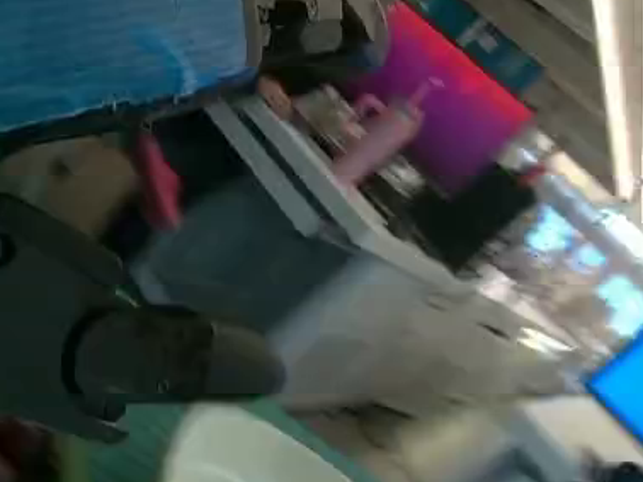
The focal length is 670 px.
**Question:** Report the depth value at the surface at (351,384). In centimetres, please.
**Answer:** The surface at (351,384) sits 241.7 centimetres from the camera.

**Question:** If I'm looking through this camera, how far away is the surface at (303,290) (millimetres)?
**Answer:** The surface at (303,290) sits 1881 millimetres from the camera.

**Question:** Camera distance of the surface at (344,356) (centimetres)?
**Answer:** In this image, the depth of the surface at (344,356) is roughly 216.6 centimetres.

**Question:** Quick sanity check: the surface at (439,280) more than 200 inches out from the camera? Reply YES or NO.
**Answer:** NO.

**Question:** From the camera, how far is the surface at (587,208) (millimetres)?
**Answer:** The surface at (587,208) lies at roughly 4806 millimetres from the camera.

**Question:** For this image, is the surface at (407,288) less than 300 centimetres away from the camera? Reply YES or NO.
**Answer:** YES.

